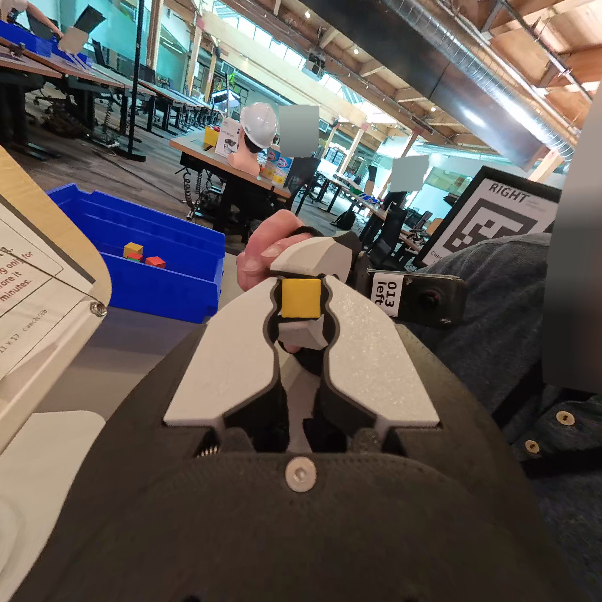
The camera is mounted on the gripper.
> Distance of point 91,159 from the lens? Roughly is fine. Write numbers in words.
two hundred seventy-four centimetres
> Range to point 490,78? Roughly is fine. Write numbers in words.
three hundred fifteen centimetres
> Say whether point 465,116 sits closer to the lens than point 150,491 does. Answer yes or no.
no
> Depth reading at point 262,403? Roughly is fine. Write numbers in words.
seven centimetres
